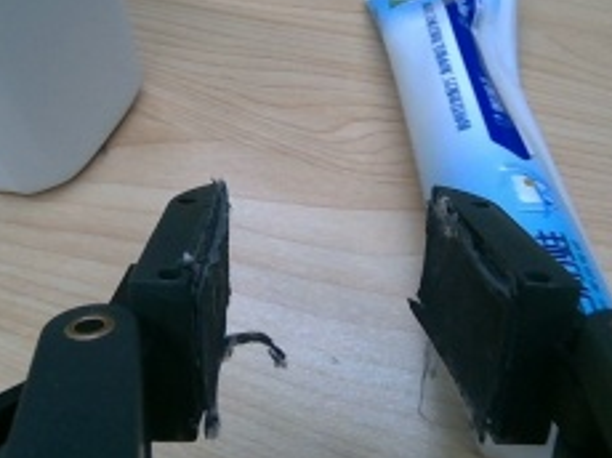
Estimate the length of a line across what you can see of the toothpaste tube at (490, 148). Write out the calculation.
Real span ≈ 3.7 cm
Endpoints: (419, 169), (542, 134)
Span in pixels = √((542 − 419)² + (169 − 134)²) = 128 px
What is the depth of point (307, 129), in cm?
20.0
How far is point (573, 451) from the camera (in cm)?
7.1
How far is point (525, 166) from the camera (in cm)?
14.4
